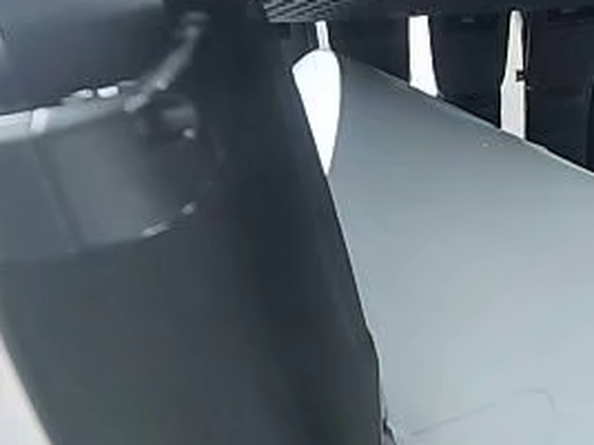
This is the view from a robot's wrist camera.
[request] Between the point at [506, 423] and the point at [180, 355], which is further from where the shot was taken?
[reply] The point at [506, 423]
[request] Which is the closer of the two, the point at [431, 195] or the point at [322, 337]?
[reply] The point at [322, 337]
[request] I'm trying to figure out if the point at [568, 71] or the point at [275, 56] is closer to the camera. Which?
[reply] The point at [275, 56]
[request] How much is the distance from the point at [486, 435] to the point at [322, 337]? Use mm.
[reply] Approximately 50 mm
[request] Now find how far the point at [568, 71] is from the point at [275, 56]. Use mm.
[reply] Approximately 80 mm
